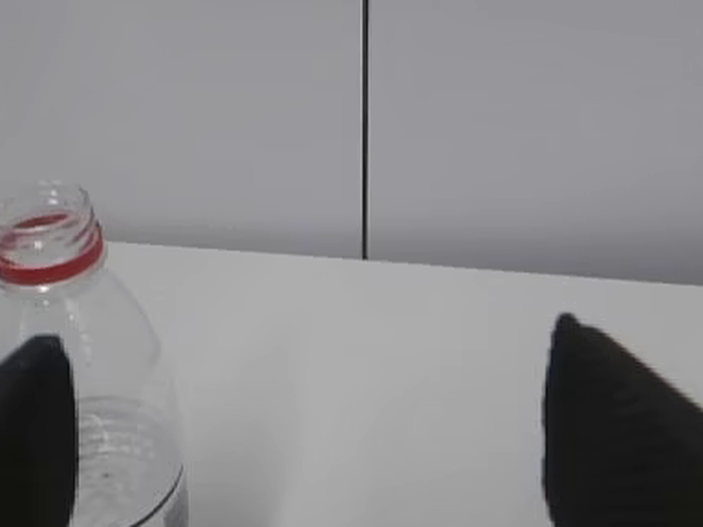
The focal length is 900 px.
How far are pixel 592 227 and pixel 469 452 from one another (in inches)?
8.21

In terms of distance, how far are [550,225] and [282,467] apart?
26.0 centimetres

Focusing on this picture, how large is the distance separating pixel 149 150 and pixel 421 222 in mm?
197

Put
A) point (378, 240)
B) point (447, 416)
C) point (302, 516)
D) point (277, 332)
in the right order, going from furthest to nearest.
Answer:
point (378, 240) → point (277, 332) → point (447, 416) → point (302, 516)

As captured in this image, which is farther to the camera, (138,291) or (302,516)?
(138,291)

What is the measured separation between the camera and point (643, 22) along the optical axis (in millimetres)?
531

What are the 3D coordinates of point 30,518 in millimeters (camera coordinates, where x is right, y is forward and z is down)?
(-35, 100, 28)

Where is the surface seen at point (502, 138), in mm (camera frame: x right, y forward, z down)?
(98, 584, -82)

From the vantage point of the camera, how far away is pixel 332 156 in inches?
23.81

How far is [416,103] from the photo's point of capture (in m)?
0.575

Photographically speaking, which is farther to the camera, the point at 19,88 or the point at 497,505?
the point at 19,88

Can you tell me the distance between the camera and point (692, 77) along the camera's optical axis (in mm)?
547

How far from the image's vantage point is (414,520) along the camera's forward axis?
0.444 metres

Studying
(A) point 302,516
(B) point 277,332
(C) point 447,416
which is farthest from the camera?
(B) point 277,332

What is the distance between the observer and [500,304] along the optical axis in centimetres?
58.8

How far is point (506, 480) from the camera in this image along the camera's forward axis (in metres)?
0.465

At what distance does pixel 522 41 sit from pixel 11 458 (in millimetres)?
496

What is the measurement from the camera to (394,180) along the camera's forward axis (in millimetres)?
609

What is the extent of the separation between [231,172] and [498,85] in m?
0.193

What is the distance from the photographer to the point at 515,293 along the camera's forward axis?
1.960 feet

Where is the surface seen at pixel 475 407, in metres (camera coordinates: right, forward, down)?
(0.068, 0.509, 0.079)

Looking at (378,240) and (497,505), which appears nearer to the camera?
(497,505)

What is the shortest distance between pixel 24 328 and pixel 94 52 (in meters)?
0.378
